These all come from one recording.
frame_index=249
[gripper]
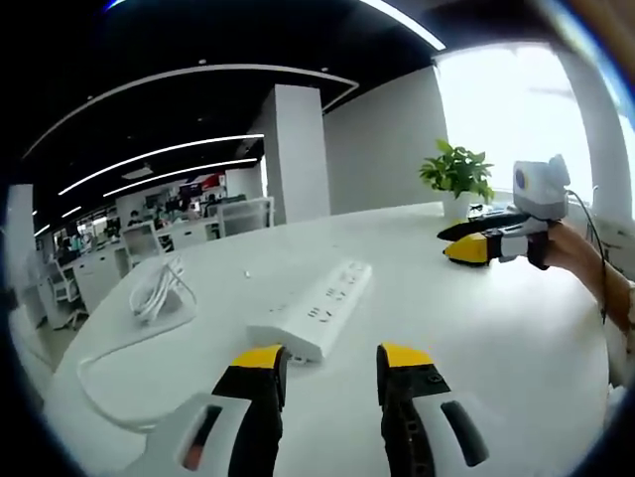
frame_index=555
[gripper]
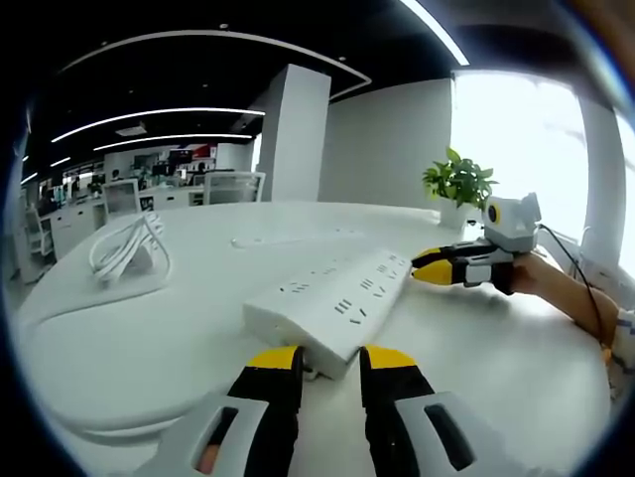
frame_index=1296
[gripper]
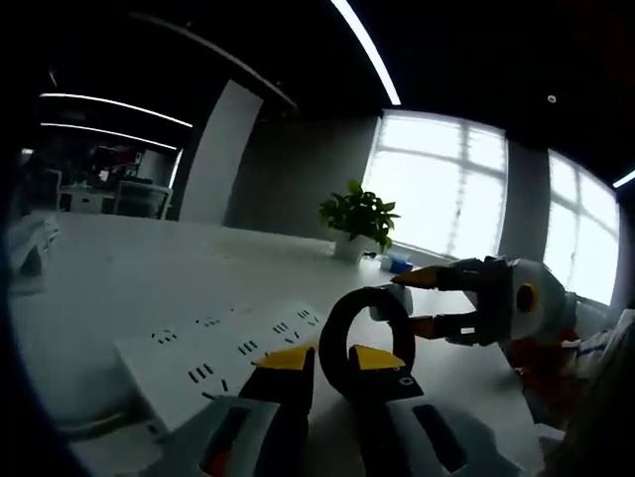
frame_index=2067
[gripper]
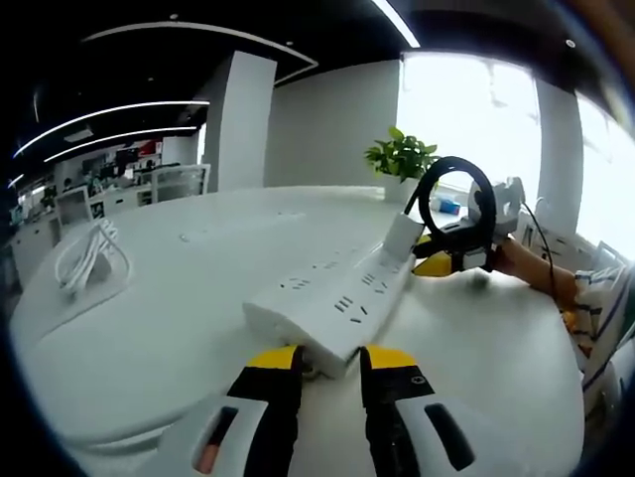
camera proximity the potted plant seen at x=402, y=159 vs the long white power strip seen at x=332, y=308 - the long white power strip
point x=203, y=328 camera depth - 145 mm
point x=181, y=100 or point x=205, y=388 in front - point x=205, y=388
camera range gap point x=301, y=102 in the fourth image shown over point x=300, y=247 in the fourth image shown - 2366 mm
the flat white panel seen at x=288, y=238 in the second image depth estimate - 359 mm
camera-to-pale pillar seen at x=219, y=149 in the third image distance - 2348 mm
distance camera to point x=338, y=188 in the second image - 3276 mm
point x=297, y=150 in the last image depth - 3000 mm
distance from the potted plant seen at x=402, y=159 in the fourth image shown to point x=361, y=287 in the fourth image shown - 851 mm
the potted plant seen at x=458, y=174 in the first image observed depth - 696 mm
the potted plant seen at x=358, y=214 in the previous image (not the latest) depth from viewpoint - 907 mm
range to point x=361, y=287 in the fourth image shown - 157 mm
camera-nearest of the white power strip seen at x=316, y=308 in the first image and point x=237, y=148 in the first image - the white power strip seen at x=316, y=308 in the first image
